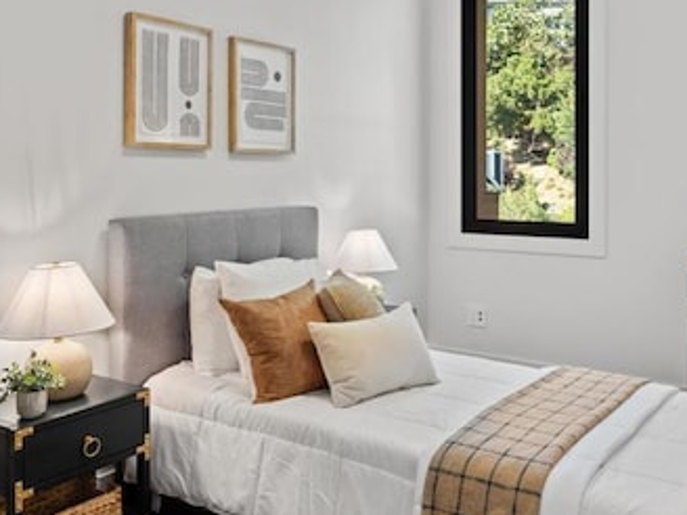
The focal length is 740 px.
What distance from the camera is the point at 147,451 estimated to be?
8.72 feet

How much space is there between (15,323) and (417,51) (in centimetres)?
310

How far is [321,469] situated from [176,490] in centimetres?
67

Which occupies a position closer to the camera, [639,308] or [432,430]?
[432,430]

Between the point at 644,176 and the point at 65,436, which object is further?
the point at 644,176

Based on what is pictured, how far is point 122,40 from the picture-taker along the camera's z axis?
287 centimetres

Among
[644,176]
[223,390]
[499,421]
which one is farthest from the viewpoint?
[644,176]

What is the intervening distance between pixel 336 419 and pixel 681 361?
8.07ft

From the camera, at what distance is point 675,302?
13.2 ft

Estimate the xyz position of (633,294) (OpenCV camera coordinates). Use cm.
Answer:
(163, 20, 413)

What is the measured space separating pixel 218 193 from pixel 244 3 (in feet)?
2.94

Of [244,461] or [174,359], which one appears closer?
[244,461]

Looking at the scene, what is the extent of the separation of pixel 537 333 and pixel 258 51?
2370 millimetres

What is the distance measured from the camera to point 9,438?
7.26 feet

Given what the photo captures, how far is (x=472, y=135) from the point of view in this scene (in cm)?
470

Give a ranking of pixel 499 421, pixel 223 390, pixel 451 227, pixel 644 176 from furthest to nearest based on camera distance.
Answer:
1. pixel 451 227
2. pixel 644 176
3. pixel 223 390
4. pixel 499 421

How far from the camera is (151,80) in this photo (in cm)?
298

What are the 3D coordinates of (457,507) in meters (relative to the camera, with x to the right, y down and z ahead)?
(0.30, 0.65, 2.00)

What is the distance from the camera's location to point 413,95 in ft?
15.2

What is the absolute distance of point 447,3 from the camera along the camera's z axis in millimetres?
4641

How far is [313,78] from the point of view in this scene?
3827 mm

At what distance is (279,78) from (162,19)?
29.0 inches

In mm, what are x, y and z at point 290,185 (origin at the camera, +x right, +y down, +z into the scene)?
(-266, -369, 3732)
